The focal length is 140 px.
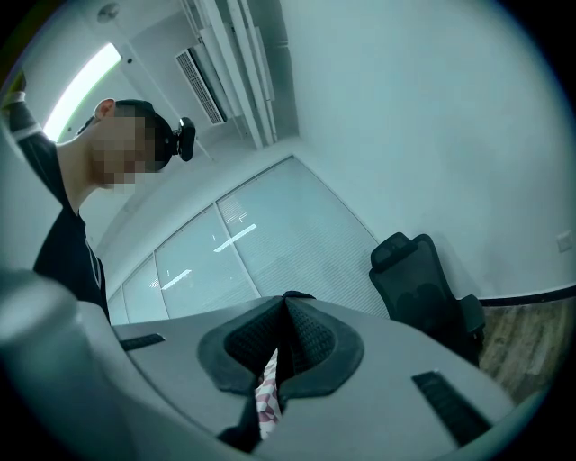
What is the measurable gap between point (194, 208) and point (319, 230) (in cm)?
147.9

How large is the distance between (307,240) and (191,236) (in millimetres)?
1277

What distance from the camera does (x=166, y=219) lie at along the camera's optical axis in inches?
58.70

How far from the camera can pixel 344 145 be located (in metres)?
1.05

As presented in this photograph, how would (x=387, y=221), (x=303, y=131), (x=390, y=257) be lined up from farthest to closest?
(x=303, y=131) → (x=387, y=221) → (x=390, y=257)

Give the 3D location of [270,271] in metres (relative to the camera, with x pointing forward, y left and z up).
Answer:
(1.125, 0.143, -0.369)

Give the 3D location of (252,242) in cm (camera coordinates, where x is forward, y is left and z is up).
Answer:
(124.1, 32.4, -13.4)

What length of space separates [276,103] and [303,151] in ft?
3.10

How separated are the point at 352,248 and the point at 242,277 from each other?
0.99m

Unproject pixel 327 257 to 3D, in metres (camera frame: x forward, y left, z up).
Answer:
(1.112, -0.338, -0.244)

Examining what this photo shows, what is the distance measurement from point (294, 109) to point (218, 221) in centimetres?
162.6

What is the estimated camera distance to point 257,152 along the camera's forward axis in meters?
1.68

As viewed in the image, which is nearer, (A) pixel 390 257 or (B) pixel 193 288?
(A) pixel 390 257

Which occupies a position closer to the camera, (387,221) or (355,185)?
(387,221)

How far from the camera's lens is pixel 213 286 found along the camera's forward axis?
1.12 meters

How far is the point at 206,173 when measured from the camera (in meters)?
1.68

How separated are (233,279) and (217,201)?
91.6 cm

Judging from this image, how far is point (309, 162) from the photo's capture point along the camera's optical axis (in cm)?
149.3

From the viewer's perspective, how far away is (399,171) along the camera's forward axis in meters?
0.69

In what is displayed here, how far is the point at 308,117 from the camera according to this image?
125.6 centimetres

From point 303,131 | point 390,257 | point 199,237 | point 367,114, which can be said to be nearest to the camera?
point 367,114

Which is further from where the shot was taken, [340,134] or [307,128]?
[307,128]

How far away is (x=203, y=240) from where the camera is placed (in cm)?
131.2
